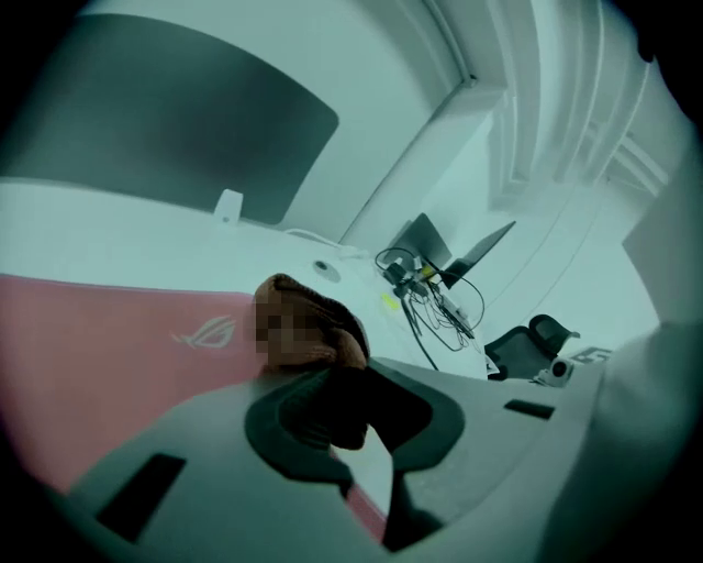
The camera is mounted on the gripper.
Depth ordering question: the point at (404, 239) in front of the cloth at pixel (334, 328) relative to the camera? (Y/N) N
